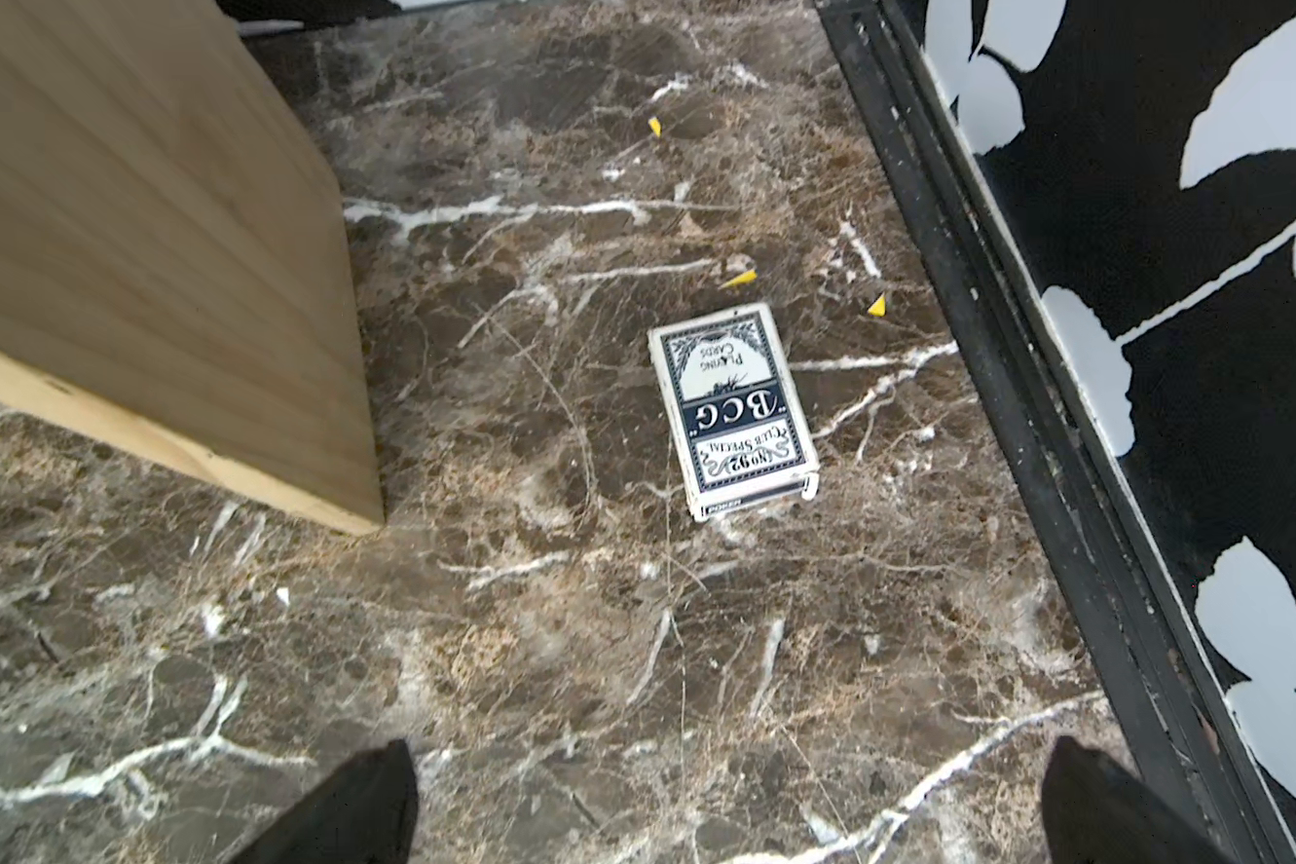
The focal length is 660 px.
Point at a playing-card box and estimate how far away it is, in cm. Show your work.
Location: (733, 406)
Edges: (711, 314), (758, 502)
Size in the image = √((758 − 711)² + (502 − 314)²) = 194 px
Actual size ≈ 9.4 cm
Distance from the camera = focal length × actual size ÷ size in the image = 660 × 9.4 ÷ 194 = 32.0 cm
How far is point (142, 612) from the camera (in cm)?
30.0
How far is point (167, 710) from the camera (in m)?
0.287
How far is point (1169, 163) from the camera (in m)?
0.328
